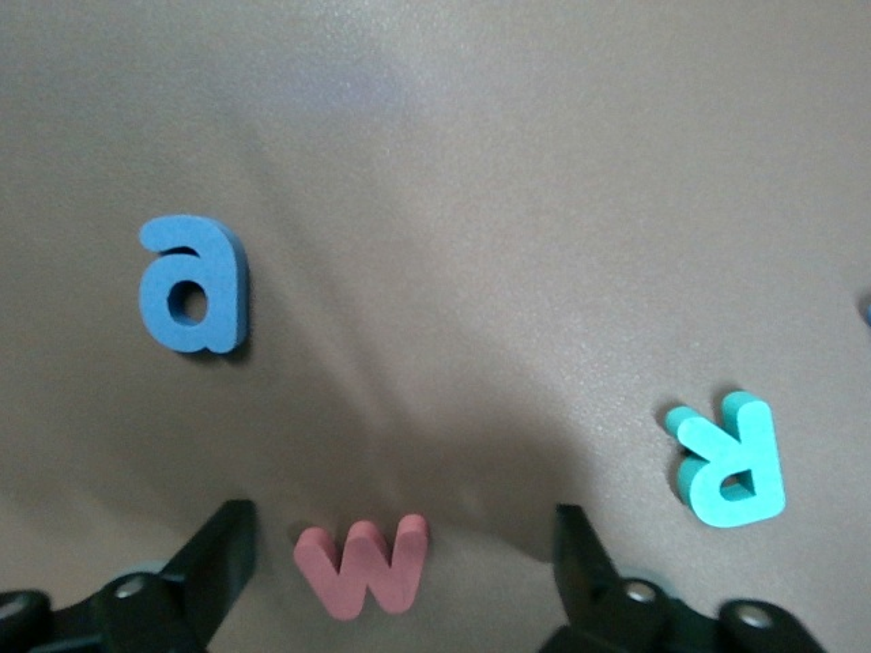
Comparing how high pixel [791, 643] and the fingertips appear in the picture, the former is lower.
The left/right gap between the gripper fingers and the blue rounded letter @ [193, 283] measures 5.1cm left.
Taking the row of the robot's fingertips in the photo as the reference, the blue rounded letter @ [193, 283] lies above it.
